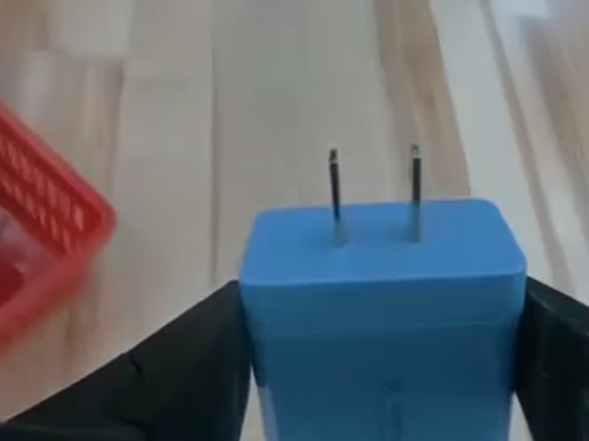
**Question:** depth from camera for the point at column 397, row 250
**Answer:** 9.4 centimetres

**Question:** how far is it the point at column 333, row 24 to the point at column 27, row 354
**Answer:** 23.0 centimetres

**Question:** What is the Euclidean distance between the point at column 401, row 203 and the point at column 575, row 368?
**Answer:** 4.1 centimetres

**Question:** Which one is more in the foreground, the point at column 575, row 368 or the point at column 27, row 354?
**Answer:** The point at column 575, row 368

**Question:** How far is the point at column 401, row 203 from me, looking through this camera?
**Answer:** 10.6 centimetres

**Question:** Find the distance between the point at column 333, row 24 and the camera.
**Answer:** 33.2 centimetres

